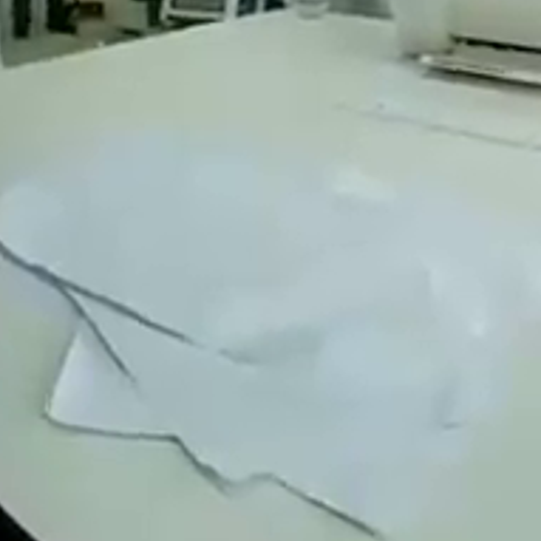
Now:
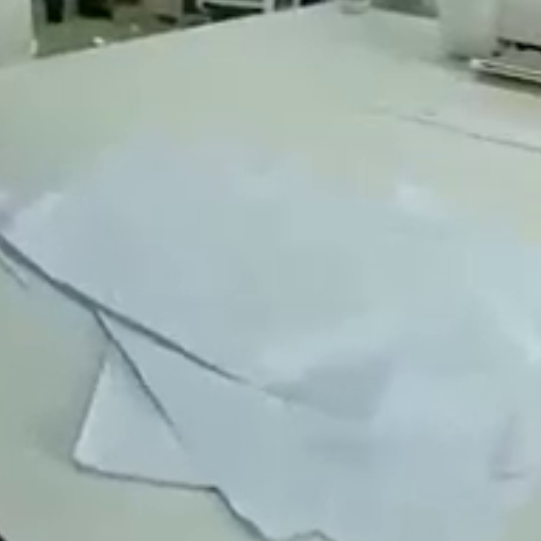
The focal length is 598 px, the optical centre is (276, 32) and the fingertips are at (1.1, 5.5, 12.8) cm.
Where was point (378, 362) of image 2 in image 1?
[330, 329]
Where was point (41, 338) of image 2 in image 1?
[15, 314]
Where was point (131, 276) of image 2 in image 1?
[97, 255]
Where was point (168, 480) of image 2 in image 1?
[132, 432]
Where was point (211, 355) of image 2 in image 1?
[168, 322]
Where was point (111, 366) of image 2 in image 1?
[81, 336]
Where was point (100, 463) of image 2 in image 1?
[70, 419]
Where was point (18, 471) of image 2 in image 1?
out of view
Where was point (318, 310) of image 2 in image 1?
[272, 283]
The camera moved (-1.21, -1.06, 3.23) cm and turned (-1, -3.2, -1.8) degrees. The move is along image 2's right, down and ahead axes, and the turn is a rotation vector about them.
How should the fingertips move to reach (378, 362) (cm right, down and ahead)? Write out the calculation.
Same point in image 1: (330, 329)
Lens distortion: too large to triangulate
Depth by eye ≈ 27.3 cm
Right of the camera ≈ 5.3 cm
Down from the camera ≈ 17.1 cm
From the fingertips = (right, down, depth) - fingertips = (5.3, 17.1, 27.3) - (1.1, 5.5, 12.8) = (4.2, 11.6, 14.5) cm
If I closed now, would that point be between the fingertips? no
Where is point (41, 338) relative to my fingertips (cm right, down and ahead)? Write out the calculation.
Same point in image 1: (15, 314)
Lens distortion: too large to triangulate
Depth by eye ≈ 27.4 cm
Right of the camera ≈ -12.7 cm
Down from the camera ≈ 16.5 cm
From the fingertips = (right, down, depth) - fingertips = (-12.7, 16.5, 27.4) - (1.1, 5.5, 12.8) = (-13.8, 11.0, 14.6) cm
If I closed now, would that point be between the fingertips? no
